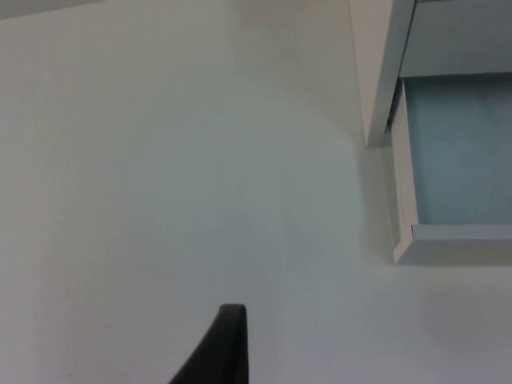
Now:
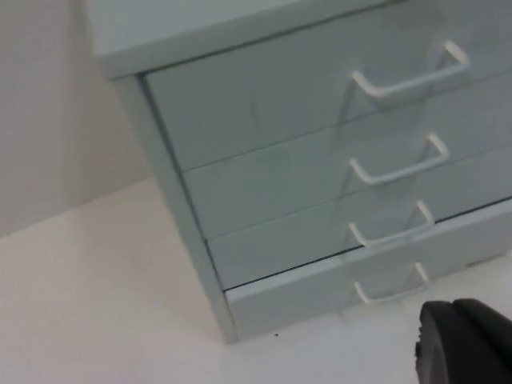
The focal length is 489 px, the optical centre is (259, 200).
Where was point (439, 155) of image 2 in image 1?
out of view
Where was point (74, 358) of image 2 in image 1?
[217, 121]
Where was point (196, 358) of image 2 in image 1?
[336, 151]
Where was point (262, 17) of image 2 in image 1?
out of view
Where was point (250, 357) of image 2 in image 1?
[392, 164]
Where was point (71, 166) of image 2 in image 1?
out of view
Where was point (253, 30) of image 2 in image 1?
out of view
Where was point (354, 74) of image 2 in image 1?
out of view
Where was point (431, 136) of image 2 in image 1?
out of view
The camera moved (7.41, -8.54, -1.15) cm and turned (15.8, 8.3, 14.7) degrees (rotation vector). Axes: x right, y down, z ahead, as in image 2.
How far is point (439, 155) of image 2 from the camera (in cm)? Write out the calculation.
In image 1: out of view, so can't triangulate
Depth ≈ 39.8 cm
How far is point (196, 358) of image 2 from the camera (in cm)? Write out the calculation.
In image 1: (336, 151)
Lens distortion: small
Corrected for the turn = (336, 151) rotated by (-15.8, -8.3, -14.7) degrees = (268, 277)
Parallax in y = 277 − 358 = -81 px
Pixels from centre = 277 − 200 = 77 px
Depth = (focal length × move down − pixels from centre × move ahead) / parallax = (489 × (-8.54) − 77 × (-1.15)) / (-81) = (-4176.06 − (-88.55)) / (-81) = -4087.51 / (-81) = 50.5 cm
